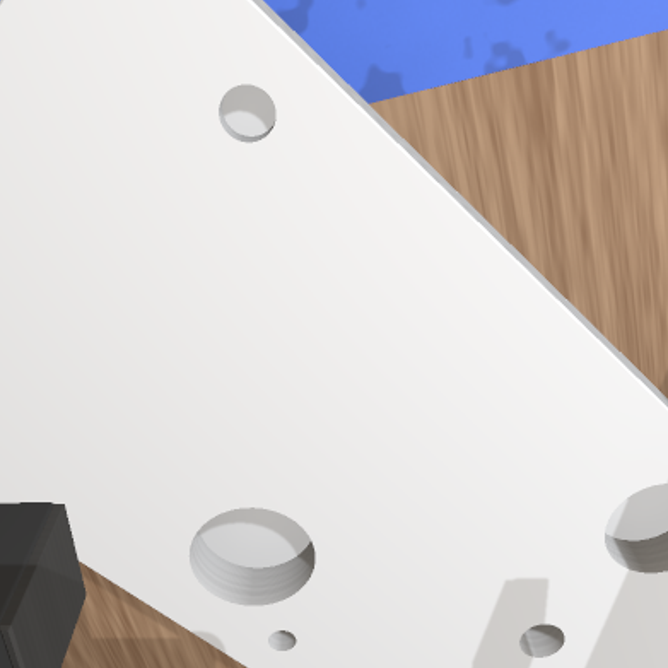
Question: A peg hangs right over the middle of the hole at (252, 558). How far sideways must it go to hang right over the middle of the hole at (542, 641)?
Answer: 7.5 centimetres.

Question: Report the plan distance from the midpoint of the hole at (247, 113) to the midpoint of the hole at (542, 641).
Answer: 14.3 centimetres.

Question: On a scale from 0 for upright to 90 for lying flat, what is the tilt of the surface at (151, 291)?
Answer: 90 degrees.

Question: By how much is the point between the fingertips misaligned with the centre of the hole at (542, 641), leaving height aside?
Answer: 9.0 centimetres.

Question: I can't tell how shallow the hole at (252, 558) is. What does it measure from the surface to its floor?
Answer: 1.3 centimetres.

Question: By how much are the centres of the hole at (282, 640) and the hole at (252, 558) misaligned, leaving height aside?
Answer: 2.6 centimetres.

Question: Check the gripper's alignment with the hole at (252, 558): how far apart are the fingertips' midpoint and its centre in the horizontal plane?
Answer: 6.0 centimetres.

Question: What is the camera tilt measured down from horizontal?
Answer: 64 degrees.

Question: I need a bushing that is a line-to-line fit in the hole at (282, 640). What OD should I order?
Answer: 0.7 centimetres.

